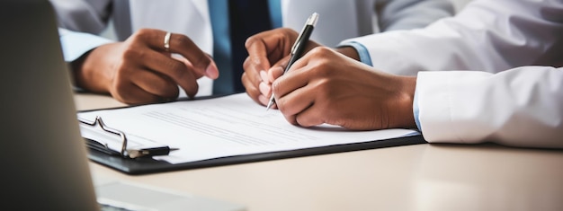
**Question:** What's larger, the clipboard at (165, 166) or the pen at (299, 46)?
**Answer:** The clipboard.

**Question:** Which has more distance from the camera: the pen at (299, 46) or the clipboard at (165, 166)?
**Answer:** The pen.

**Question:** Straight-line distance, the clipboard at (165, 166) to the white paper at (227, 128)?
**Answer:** 154 millimeters.

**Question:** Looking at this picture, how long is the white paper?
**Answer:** 349 millimeters.

